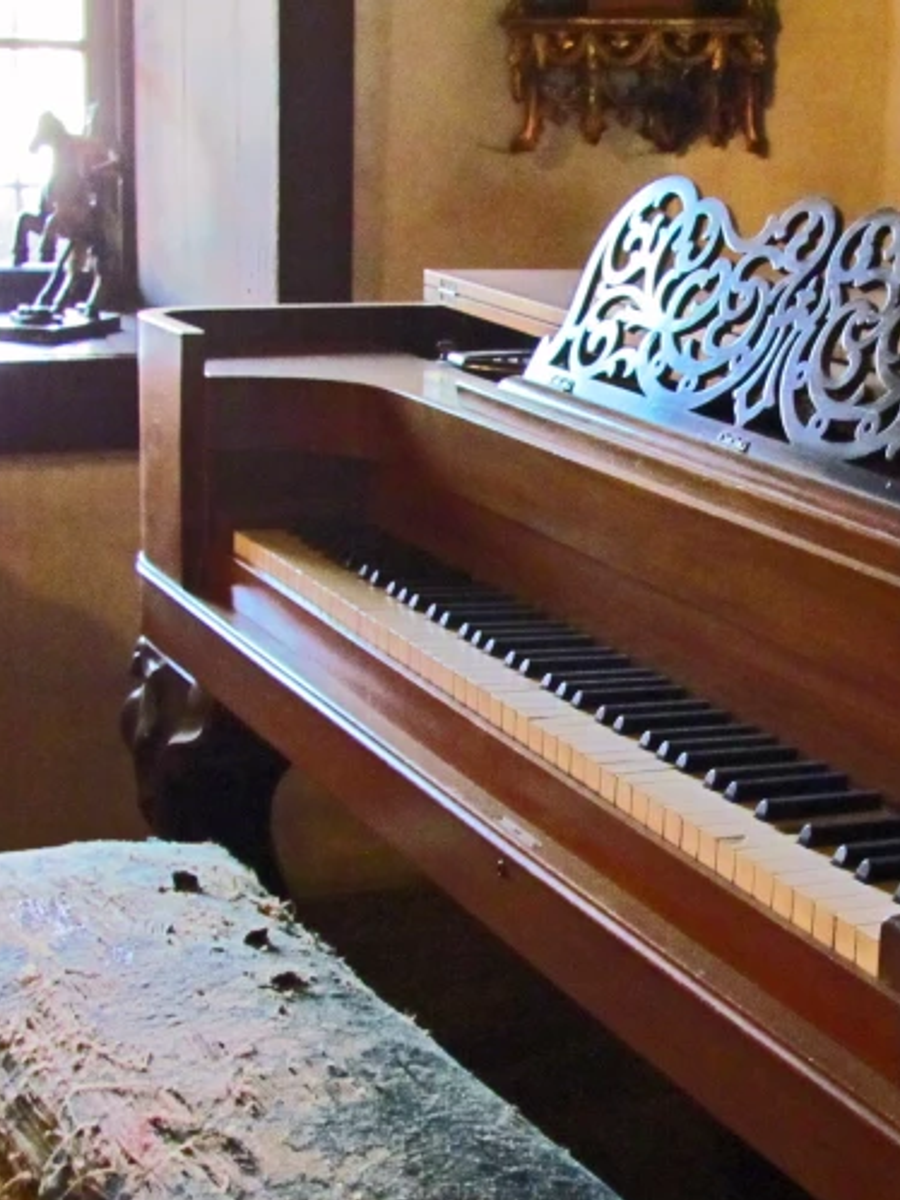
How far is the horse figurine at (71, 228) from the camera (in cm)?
338.7
